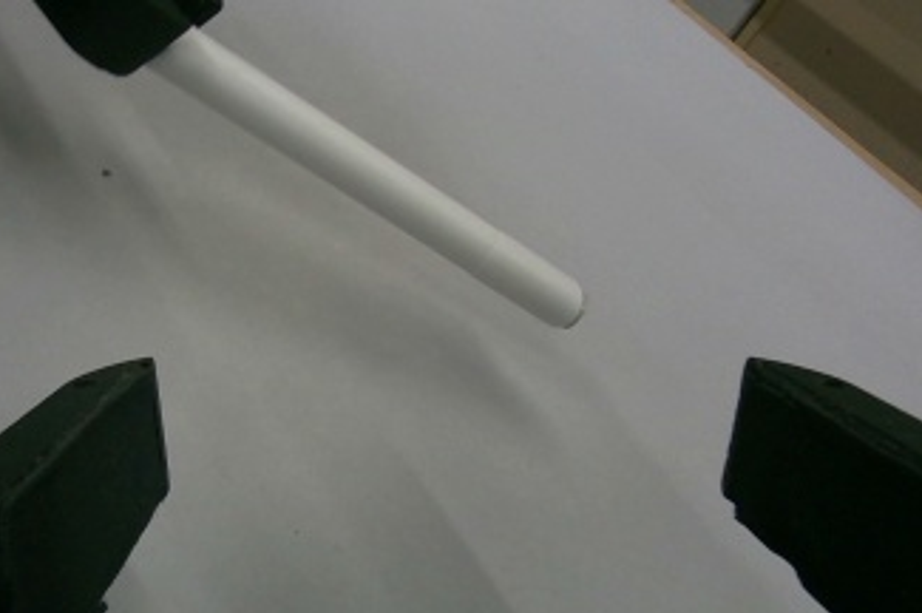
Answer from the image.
Prompt: Depth to the white stick, please.
a) 23.5 centimetres
b) 41.7 centimetres
c) 7.5 centimetres
d) 13.2 centimetres
Response: d

Prompt: what length is the white stick
a) 6.5 centimetres
b) 10.9 centimetres
c) 3.9 centimetres
d) 2.3 centimetres
Response: b

Prompt: Let's figure out how wide the white stick is. Give it in cm.
Response: 1.1 centimetres.

